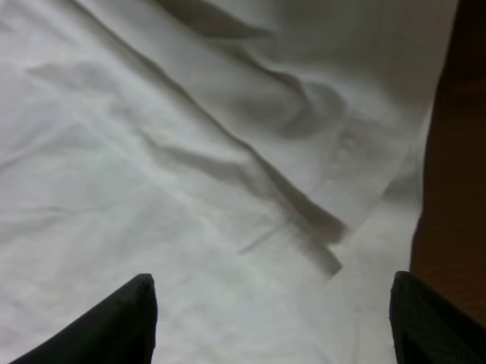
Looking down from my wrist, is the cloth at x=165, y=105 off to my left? yep
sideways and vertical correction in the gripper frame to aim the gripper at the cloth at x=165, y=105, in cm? left by 4 centimeters and up by 3 centimeters
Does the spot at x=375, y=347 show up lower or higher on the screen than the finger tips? lower
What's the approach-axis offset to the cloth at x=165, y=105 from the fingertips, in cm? 8 centimeters
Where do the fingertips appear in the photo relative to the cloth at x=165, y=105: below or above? below
